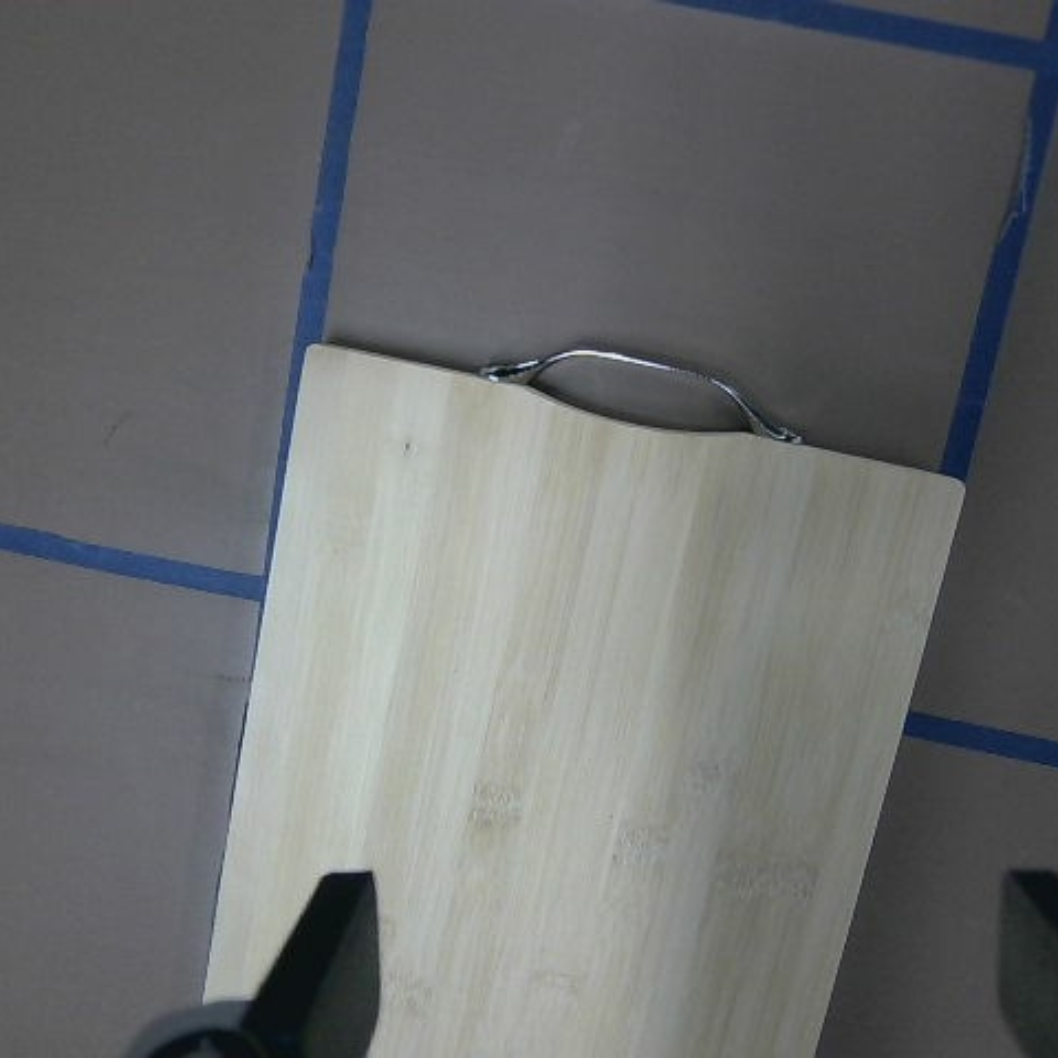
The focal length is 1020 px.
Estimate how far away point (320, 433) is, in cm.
37.4
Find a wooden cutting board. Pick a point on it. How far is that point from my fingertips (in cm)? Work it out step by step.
Where the fingertips would meet: pixel (680, 899), depth ≈ 16.0 cm
Wooden cutting board: pixel (587, 662), depth ≈ 37.8 cm
Ahead = object depth - fingertip depth = 37.8 - 16.0 = 21.8 cm
Right of the fingertips ≈ -1.7 cm
Down from the fingertips ≈ -1.0 cm
Straight-line distance = √(ahead² + right² + down²) = √(21.8² + (-1.7)² + (-1.0)²) = 21.9 cm
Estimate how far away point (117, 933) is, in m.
0.424
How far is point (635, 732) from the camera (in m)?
0.380
